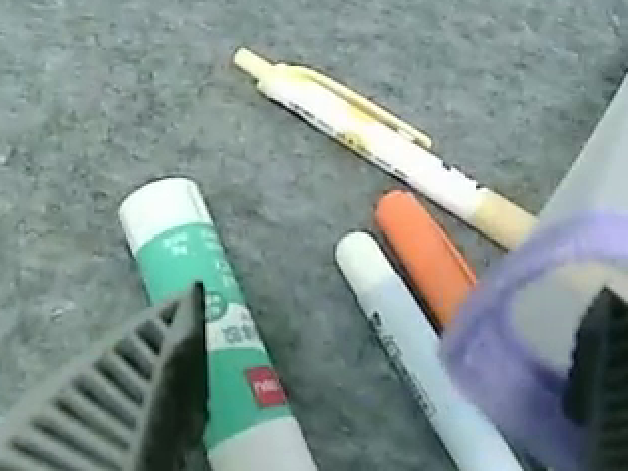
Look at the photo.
What's the distance between the short orange marker at (424,253) and the yellow pen at (368,135)?
=> Around 4.0 centimeters, point to point.
I need to know: is the spot at pixel (57,31) over 34 centimeters from the camera? Reply YES or NO.
=> NO
Hey, which is nearer the camera, the spot at pixel (316,391) or the yellow pen at (368,135)?
=> The spot at pixel (316,391) is closer to the camera.
Camera-to-short orange marker at (424,253) range?
=> I'd estimate 22.7 centimeters.
